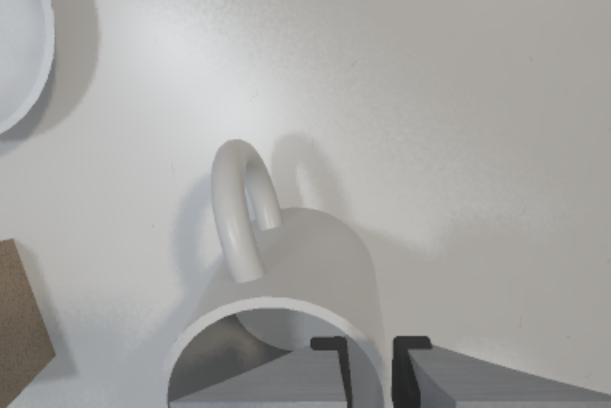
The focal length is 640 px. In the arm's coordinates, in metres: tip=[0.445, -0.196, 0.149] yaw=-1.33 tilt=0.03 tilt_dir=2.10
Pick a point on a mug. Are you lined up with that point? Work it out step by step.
Mug: at (295, 279)
Spot straight below the gripper: (356, 225)
Offset right in the picture: about -0.020 m
Offset up in the picture: about 0.007 m (measured parallel to the ground, though from here the point appears below the landing spot)
Picture right, in the arm's axes = (cos(yaw), sin(yaw)) = (cos(-1.33), sin(-1.33)) = (0.238, -0.971)
Picture up, in the arm's axes = (-sin(yaw), cos(yaw)) = (0.971, 0.238)
Move = offset right * picture right + offset up * picture up = -0.020 * (0.238, -0.971) + 0.007 * (0.971, 0.238) = (0.002, 0.021) m
Target = tip + move = (0.445, -0.196) + (0.002, 0.021) = (0.447, -0.175) m
Distance to move = sqrt(0.002^2 + 0.021^2) = 0.021 m
Lined up (within 0.02 m)? 0.021 >= 0.02, so no
